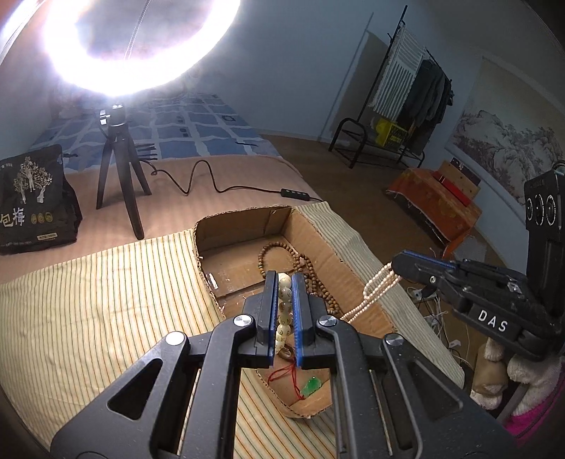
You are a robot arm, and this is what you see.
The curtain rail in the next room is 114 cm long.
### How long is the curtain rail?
114 cm

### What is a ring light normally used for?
Lighting photos or videos

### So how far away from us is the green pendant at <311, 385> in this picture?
Somewhere near 197 millimetres.

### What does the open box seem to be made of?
Cardboard

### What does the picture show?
A robot gripper reaches over an open box of beaded jewellery on a striped cloth, with a lit ring light on a tripod behind it in a bedroom.

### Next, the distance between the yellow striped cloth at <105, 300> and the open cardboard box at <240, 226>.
223 millimetres

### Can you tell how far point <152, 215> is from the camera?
Estimated at 330 millimetres.

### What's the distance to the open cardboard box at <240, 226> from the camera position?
Looks like 317 millimetres.

